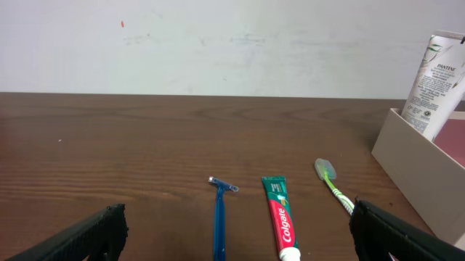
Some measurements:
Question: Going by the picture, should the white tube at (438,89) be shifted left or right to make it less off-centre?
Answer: Left

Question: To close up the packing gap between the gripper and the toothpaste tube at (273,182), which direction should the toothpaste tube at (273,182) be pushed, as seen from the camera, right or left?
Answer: Left

